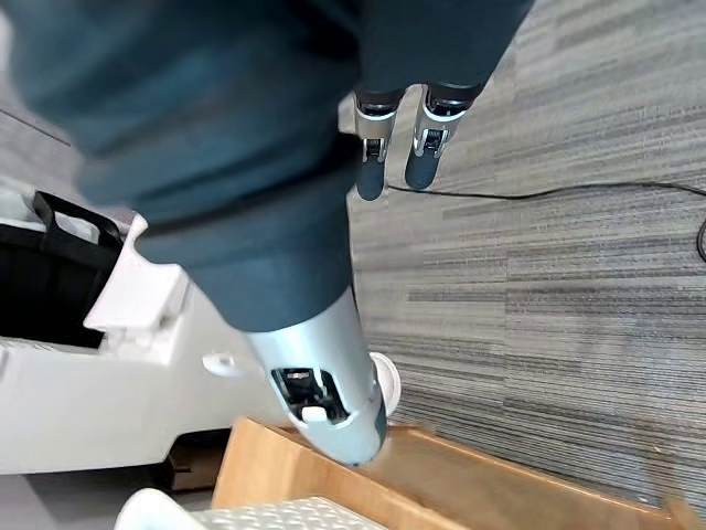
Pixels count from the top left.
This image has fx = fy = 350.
(1) What's the camera depth reading for pixel (313, 411)? Round it. Don't use digits.
Solution: Three inches.
(2) Tell me the distance from the viewpoint to pixel (578, 190). Round it. Don't use digits.
Solution: Twenty-five inches.
(3) Please compare pixel (54, 426) and pixel (517, 117) and say which is nearer to the camera.
Solution: Pixel (54, 426).
(4) Which sits in front relative to the camera, pixel (35, 199) or pixel (554, 183)?
Solution: Pixel (554, 183).
(5) How far into the scene is pixel (603, 109), counting from the camera? Round it. Don't use digits.
Solution: Twenty-five inches.
(6) I want to know how far pixel (554, 183) is from pixel (517, 117). Round it. Don't use digits.
Solution: Seven inches.
(7) What distance separates pixel (35, 199) from pixel (313, 411)? Round it. Don't use digits.
Solution: Forty-three inches.
